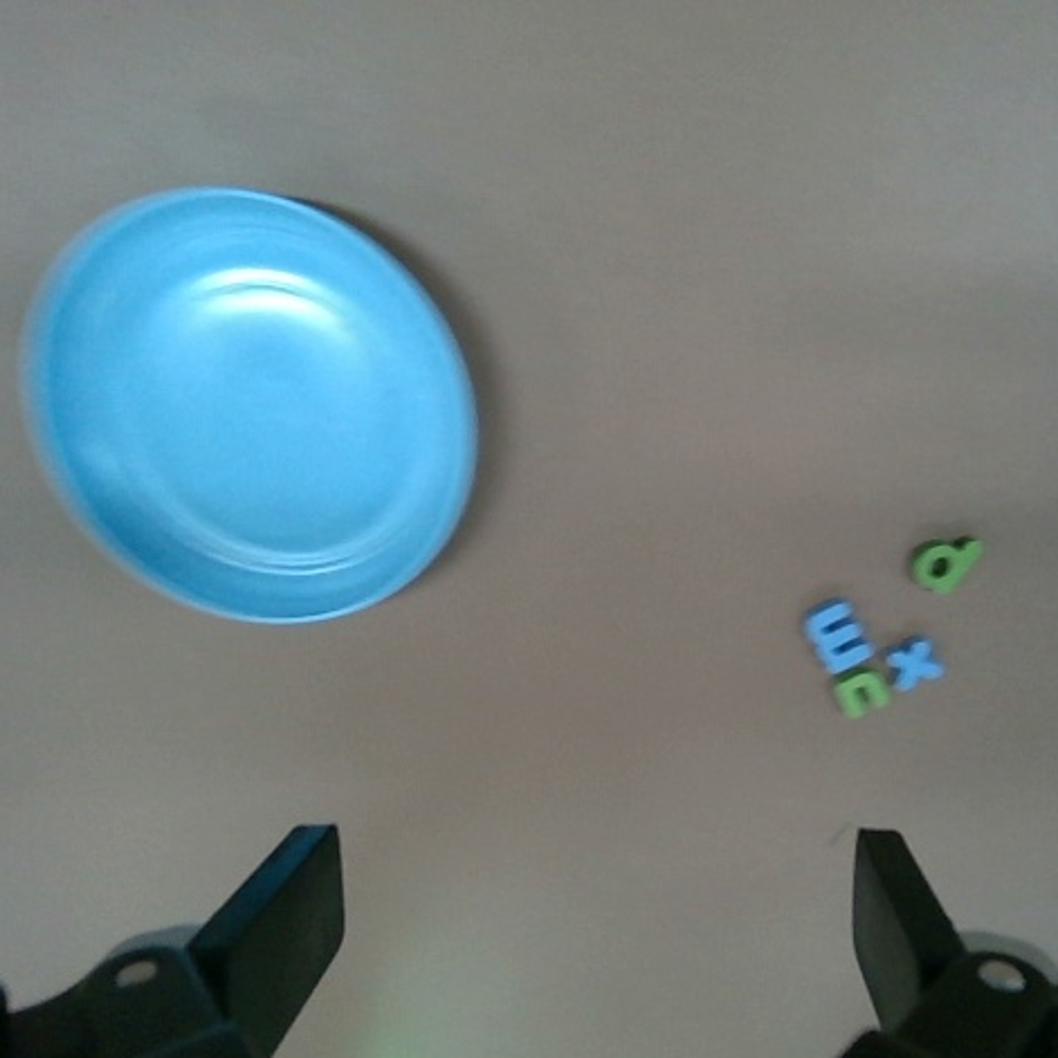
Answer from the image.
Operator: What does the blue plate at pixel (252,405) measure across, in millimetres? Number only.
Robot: 202
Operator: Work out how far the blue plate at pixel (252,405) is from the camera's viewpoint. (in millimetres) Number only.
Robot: 413
